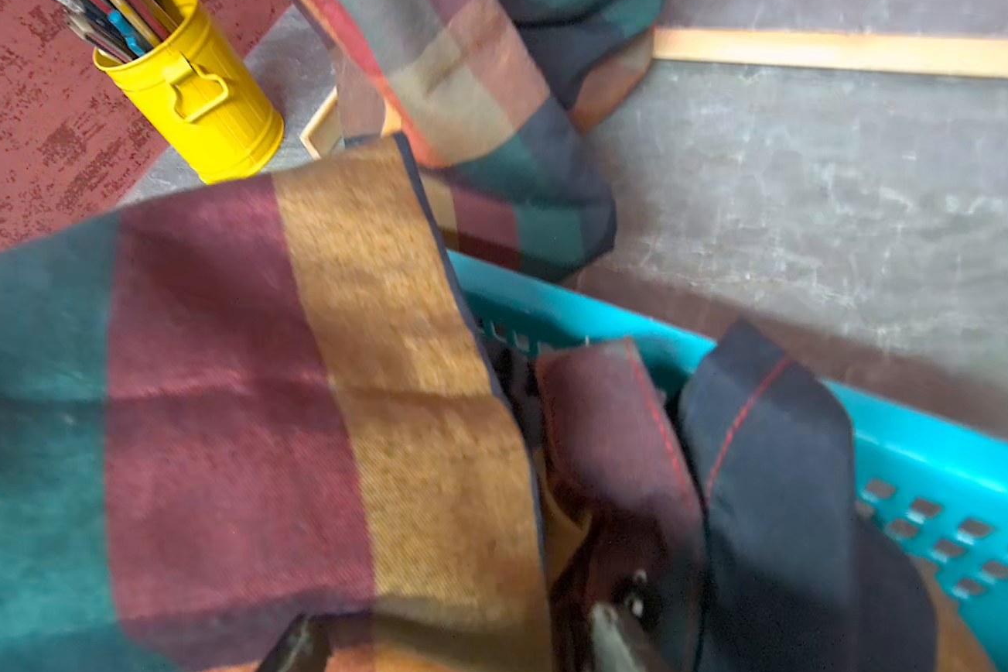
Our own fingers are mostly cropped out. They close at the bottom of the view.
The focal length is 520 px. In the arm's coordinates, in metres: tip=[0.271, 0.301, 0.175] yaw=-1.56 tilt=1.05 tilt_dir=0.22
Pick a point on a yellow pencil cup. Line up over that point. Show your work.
Yellow pencil cup: pixel (186, 84)
Where the gripper would land: (456, 641)
Error right in the picture ≈ -0.236 m
Error up in the picture ≈ 0.349 m
Picture right, in the arm's axes = (cos(yaw), sin(yaw)) = (cos(-1.56), sin(-1.56)) = (0.011, -1.000)
Picture up, in the arm's axes = (-sin(yaw), cos(yaw)) = (1.000, 0.011)
Move = error right × picture right + error up × picture up = -0.236 × (0.011, -1.000) + 0.349 × (1.000, 0.011) = (0.346, 0.240) m
New position = tip + move = (0.271, 0.301) + (0.346, 0.240) = (0.617, 0.541) m
Distance to move = √(0.346² + 0.240²) = 0.421 m
Already lined up (within 0.02 m)? 0.421 ≥ 0.02, so no
